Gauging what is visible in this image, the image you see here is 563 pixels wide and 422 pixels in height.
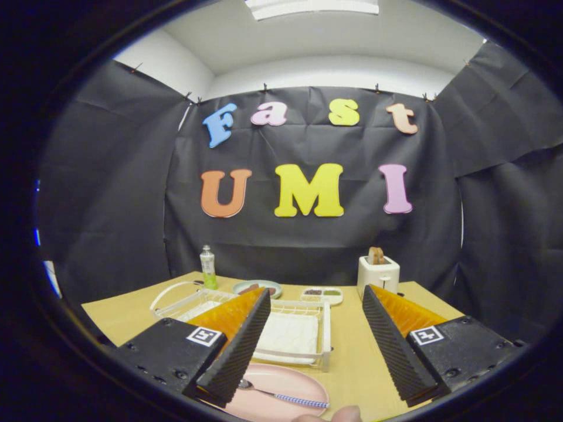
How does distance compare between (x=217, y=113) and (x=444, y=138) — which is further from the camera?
(x=217, y=113)

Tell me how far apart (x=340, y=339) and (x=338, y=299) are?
256mm

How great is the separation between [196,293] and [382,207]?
89.1 centimetres

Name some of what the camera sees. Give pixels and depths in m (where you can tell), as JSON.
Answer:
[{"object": "dish rack", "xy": [289, 328], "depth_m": 0.396}, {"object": "spoon", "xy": [282, 396]}, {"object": "table", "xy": [353, 357]}, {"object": "bottle", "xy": [207, 268], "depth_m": 0.670}, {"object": "toaster", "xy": [378, 272], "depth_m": 0.505}]

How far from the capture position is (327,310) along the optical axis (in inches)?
15.35

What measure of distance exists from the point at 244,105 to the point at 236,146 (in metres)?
0.372

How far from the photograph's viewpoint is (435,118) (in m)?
0.772

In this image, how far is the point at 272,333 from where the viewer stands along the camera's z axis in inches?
14.78

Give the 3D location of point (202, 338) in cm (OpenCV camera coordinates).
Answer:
(-3.9, 6.2, 5.8)

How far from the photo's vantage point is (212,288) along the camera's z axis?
66.7 cm

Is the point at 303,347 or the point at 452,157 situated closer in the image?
the point at 303,347

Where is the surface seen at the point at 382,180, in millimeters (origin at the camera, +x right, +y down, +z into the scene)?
(501, -181, 848)

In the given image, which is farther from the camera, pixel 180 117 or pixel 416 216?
pixel 180 117

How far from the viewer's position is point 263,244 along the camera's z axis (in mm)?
903

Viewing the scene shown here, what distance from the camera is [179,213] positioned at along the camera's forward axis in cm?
96.3

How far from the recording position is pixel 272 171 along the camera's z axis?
948 mm

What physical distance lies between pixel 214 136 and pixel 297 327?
1153mm

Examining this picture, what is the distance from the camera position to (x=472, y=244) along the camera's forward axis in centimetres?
56.0
